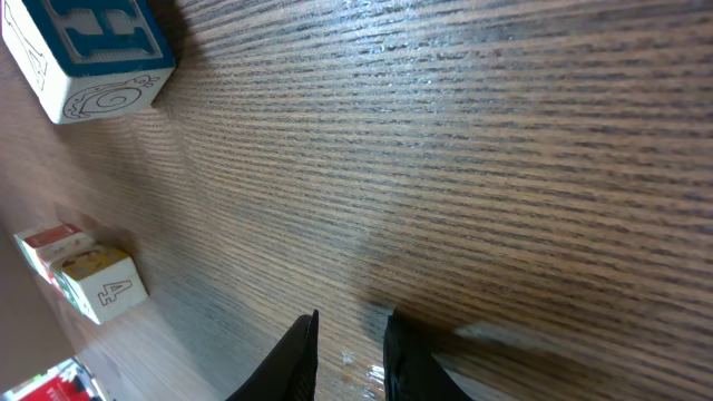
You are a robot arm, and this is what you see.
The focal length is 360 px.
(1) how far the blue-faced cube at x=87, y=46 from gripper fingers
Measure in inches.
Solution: 4.0
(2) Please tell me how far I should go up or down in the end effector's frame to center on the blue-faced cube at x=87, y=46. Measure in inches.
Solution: up by 2.7
